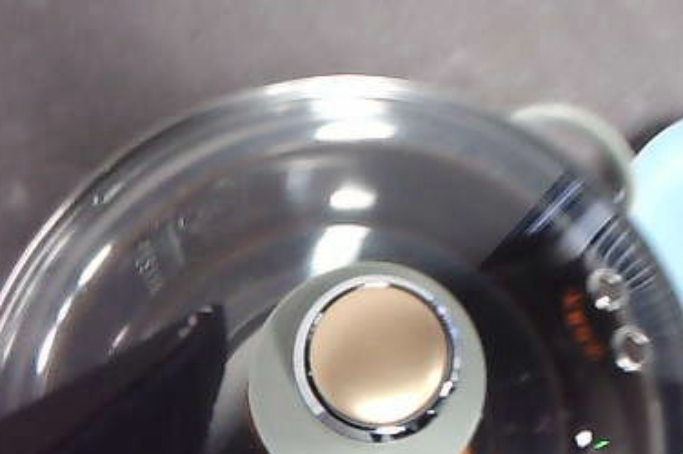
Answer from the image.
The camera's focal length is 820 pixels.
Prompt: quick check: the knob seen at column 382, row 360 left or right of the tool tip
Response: left

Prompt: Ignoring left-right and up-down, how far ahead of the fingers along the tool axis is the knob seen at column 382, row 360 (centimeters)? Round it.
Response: about 8 cm

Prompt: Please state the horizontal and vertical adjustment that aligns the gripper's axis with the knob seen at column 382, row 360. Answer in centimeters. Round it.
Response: left 2 cm; down 6 cm

